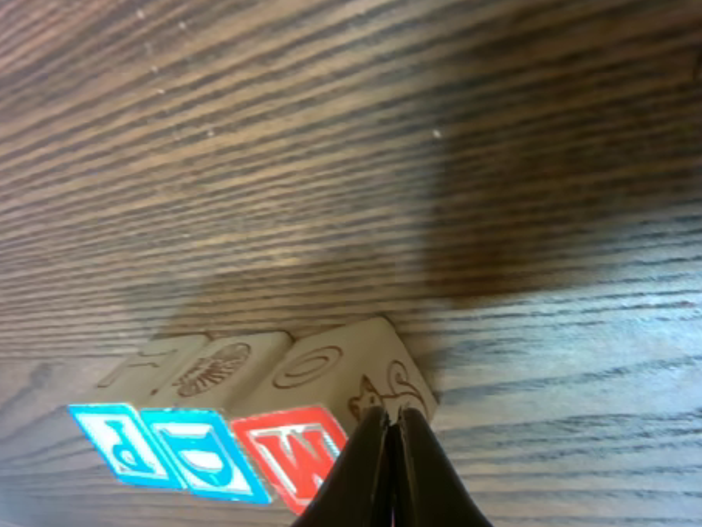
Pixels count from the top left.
1. Nearest to the fingers out of the red-lettered block at 293,439 and the blue-sided lion block at 189,431? Use a full sentence.
In the comparison of the red-lettered block at 293,439 and the blue-sided lion block at 189,431, the gripper's nearest is the red-lettered block.
